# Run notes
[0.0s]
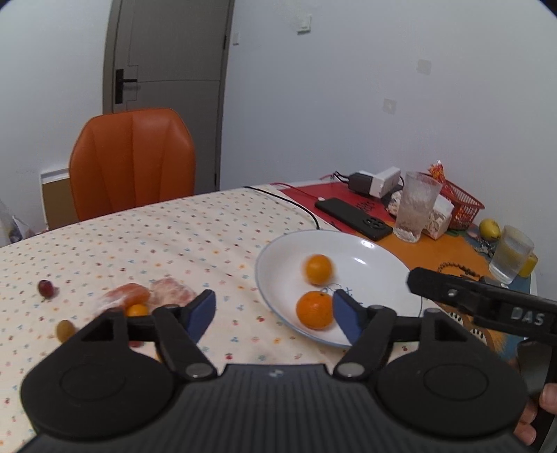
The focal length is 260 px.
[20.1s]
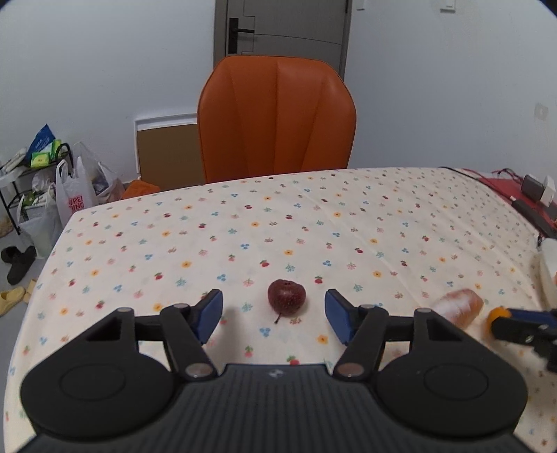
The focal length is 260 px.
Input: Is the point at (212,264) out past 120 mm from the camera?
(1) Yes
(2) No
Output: 1
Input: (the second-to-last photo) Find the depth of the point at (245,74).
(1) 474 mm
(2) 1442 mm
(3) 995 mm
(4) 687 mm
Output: 2
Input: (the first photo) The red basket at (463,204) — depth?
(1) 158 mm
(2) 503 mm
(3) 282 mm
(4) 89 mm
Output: 2
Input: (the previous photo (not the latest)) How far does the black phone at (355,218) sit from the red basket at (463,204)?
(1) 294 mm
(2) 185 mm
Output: 1
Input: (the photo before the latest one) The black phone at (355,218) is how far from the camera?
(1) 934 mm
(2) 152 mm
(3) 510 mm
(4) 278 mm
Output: 3
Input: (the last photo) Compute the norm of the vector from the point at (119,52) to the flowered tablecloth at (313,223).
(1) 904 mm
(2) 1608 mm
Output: 2
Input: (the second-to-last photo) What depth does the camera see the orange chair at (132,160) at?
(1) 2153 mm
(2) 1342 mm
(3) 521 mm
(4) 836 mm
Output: 4
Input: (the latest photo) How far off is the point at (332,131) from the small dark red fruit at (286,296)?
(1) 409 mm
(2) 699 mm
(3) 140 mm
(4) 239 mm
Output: 2
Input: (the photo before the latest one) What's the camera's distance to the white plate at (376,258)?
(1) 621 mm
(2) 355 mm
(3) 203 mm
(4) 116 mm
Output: 2
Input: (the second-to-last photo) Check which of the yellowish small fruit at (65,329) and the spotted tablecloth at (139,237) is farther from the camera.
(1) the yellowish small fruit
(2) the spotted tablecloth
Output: 2
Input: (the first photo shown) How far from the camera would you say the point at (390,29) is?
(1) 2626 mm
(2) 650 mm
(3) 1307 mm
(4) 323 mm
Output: 2
